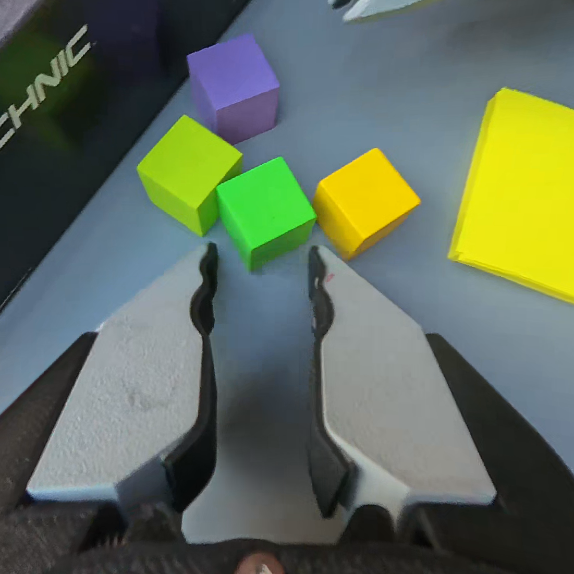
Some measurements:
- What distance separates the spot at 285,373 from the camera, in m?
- 0.150 m.
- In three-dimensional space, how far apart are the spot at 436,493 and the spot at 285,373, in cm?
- That's roughly 8.9 cm.
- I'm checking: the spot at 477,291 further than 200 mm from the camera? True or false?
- False
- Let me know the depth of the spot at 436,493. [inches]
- 2.5 in from the camera.
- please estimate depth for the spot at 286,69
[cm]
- About 18.2 cm from the camera.
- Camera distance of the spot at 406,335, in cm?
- Depth: 9.5 cm.
